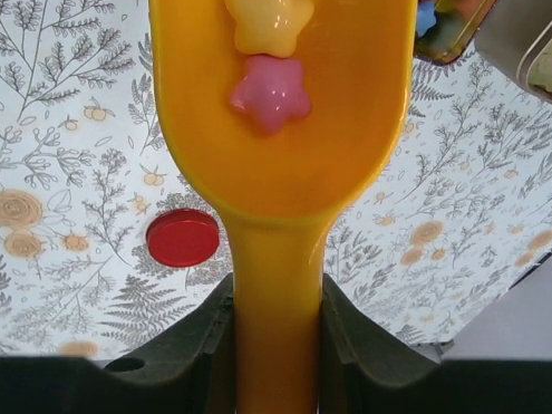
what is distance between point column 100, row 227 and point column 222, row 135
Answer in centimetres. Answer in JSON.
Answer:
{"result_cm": 30}
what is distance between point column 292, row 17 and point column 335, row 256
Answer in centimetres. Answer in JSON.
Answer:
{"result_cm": 40}
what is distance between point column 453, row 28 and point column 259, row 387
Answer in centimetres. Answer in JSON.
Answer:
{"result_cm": 27}
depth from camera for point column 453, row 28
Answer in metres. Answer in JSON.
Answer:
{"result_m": 0.28}
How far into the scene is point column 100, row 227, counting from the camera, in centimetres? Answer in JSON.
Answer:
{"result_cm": 37}
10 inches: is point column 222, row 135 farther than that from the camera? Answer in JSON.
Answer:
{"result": false}
